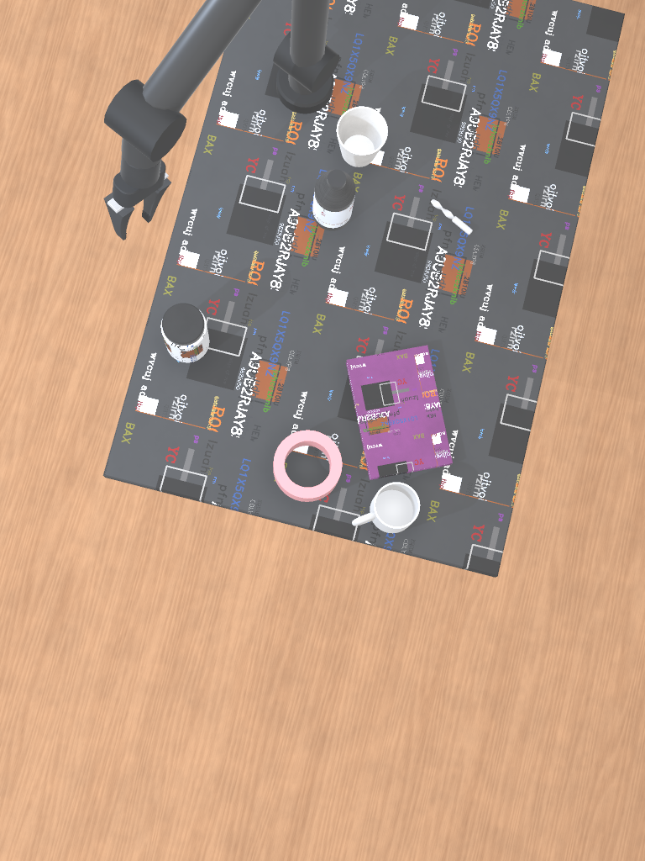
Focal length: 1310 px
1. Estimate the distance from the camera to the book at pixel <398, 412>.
Approximately 2.17m
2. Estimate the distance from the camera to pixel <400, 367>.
Approximately 2.18m
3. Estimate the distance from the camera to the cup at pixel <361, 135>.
Approximately 2.26m
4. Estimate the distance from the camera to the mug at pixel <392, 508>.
Approximately 2.15m
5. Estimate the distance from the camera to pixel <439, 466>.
Approximately 2.17m
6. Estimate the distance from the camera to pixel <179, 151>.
Approximately 3.10m
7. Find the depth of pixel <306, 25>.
Approximately 2.00m
